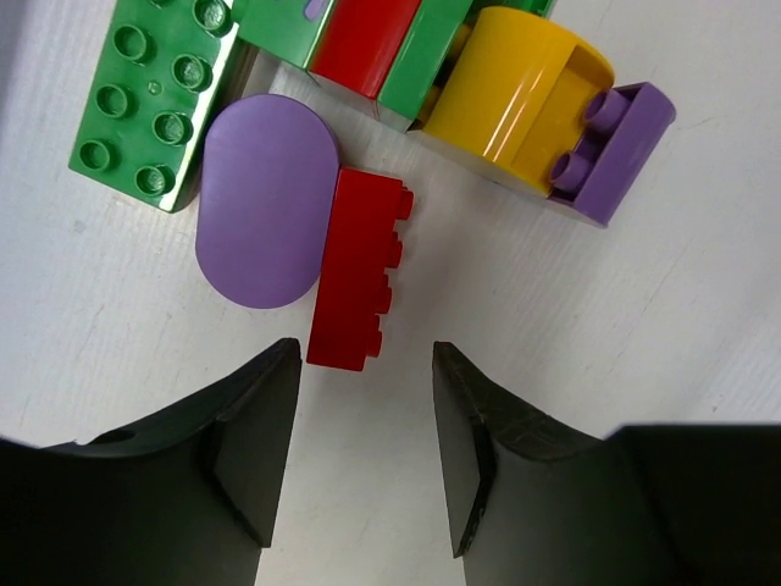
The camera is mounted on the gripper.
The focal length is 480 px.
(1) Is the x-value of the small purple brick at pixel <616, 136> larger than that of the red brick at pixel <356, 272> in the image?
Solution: yes
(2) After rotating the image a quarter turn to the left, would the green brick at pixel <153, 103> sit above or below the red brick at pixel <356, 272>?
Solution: below
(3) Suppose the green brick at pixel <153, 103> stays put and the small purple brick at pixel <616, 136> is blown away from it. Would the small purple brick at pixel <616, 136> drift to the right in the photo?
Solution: yes
